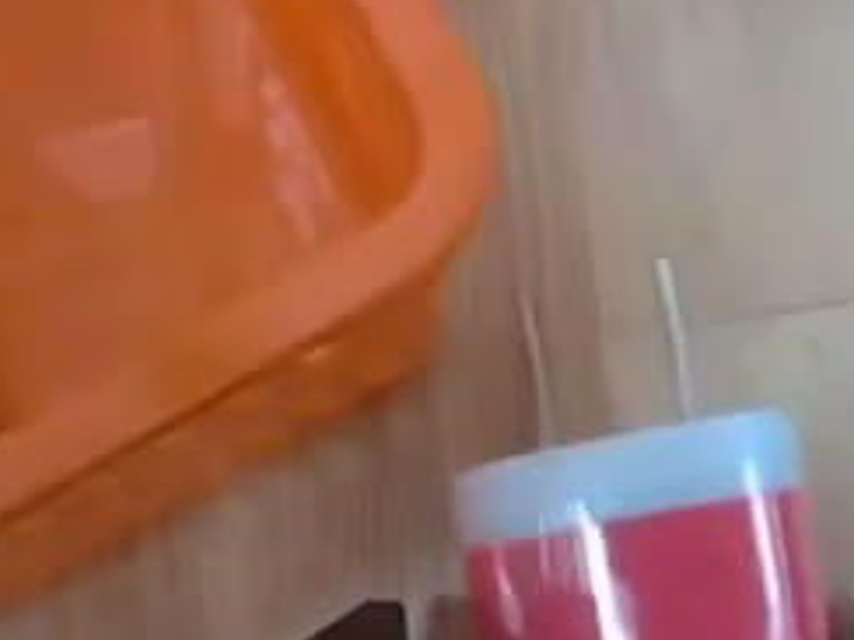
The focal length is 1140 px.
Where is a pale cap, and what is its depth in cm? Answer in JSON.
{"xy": [635, 477], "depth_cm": 8.9}
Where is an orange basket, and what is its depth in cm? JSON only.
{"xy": [173, 71], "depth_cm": 12.8}
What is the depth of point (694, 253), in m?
0.118
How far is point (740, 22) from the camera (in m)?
0.120
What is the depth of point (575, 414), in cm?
11.8
